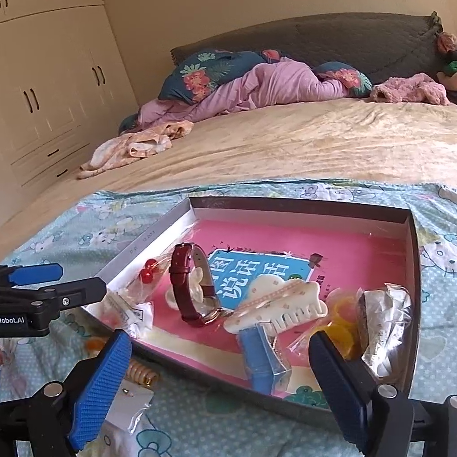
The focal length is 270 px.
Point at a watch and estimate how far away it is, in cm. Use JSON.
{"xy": [188, 255], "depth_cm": 20.9}
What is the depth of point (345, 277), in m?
0.24
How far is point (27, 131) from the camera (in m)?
1.60
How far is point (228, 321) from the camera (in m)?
0.20
